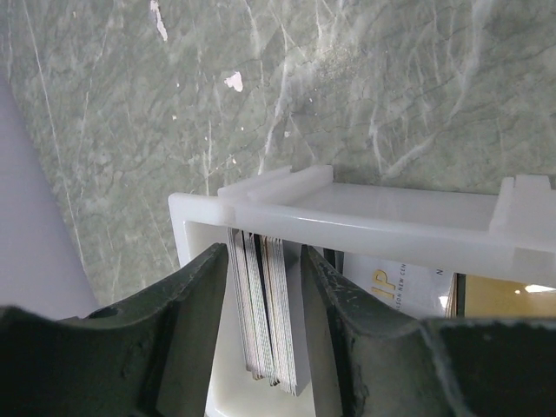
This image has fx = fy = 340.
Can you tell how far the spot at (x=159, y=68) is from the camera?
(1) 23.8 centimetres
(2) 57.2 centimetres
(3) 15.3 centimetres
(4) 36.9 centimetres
1
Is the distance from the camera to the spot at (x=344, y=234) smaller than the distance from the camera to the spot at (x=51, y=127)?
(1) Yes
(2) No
1
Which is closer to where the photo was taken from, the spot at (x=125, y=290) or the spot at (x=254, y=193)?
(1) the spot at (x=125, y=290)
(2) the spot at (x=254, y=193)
2
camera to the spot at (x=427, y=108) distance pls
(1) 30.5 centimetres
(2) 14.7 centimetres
2
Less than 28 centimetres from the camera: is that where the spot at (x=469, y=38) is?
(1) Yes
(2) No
1
